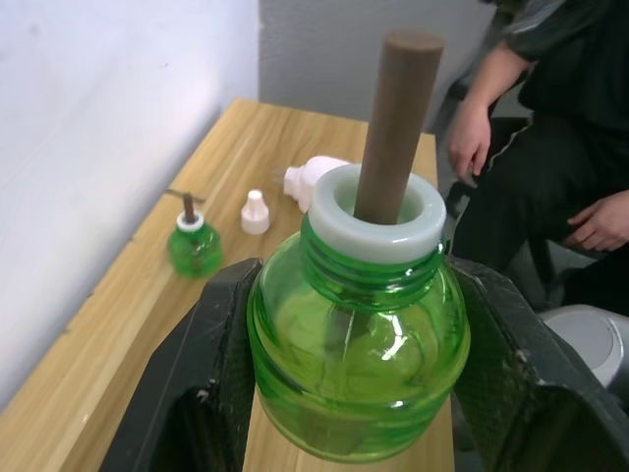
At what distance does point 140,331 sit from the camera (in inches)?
10.85

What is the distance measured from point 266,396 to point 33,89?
248 mm

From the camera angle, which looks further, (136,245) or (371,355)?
(136,245)

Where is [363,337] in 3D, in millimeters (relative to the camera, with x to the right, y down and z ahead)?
(8, 18, 67)

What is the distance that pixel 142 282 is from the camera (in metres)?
0.306

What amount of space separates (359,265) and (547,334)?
0.112 feet

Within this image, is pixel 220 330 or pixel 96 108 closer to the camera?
pixel 220 330

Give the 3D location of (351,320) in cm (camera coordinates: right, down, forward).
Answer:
(0.6, 1.4, 6.7)

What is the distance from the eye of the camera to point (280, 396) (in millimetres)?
72

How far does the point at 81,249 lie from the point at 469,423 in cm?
29.3

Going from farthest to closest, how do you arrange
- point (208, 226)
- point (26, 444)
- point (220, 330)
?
point (208, 226) > point (26, 444) > point (220, 330)

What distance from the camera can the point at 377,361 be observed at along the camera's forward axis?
0.221ft

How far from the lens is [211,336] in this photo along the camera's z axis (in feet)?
0.211

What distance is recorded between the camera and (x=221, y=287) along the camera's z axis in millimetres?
74

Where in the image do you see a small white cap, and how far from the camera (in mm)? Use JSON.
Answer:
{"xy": [257, 210], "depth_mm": 340}

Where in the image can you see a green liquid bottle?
[359, 365]

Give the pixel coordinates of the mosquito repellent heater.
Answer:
(316, 182)

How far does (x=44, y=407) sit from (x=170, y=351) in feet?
0.798

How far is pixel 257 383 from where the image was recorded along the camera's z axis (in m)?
0.079

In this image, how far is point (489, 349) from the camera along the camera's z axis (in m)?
0.068
